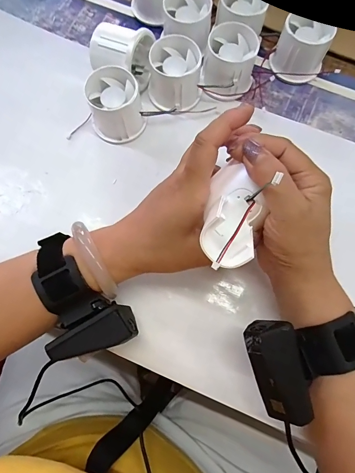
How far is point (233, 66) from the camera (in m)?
0.314
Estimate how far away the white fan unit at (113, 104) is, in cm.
32.3
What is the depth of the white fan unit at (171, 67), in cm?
33.2
